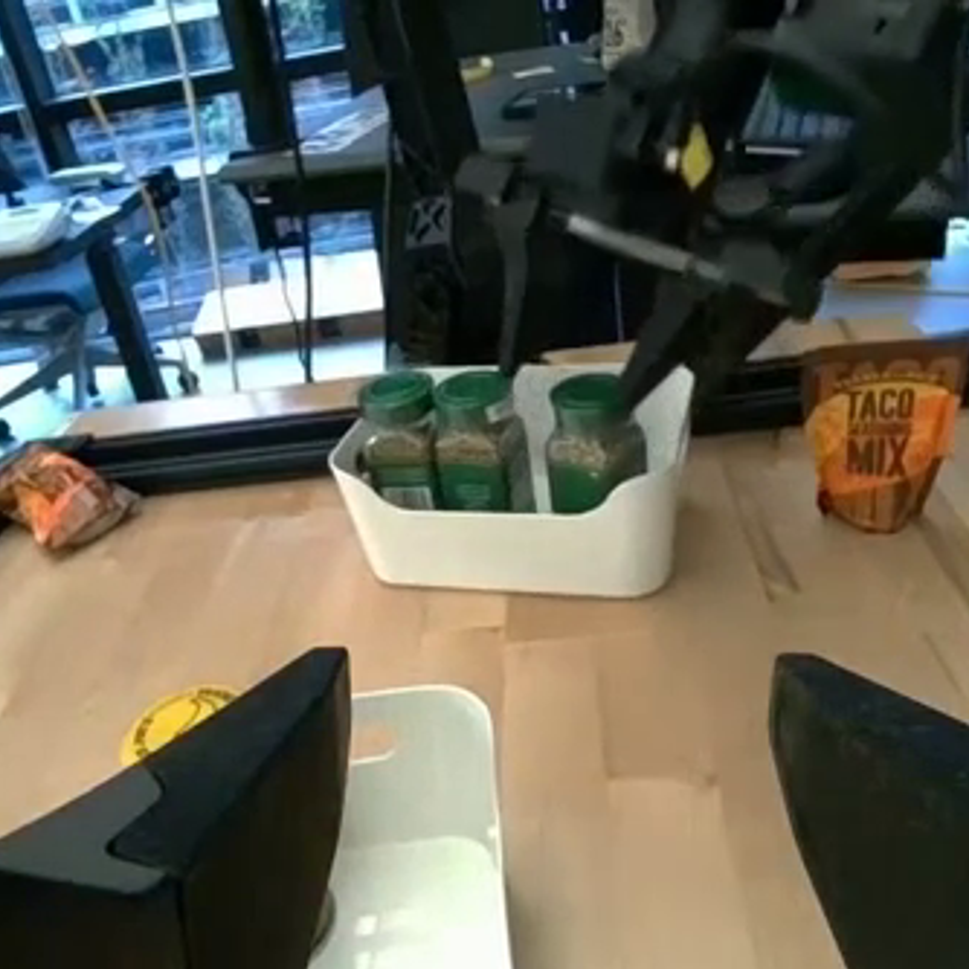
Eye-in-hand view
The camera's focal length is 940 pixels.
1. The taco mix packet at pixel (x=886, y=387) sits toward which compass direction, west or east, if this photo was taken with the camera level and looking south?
west
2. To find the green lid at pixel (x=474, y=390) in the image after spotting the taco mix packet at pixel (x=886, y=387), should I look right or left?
left
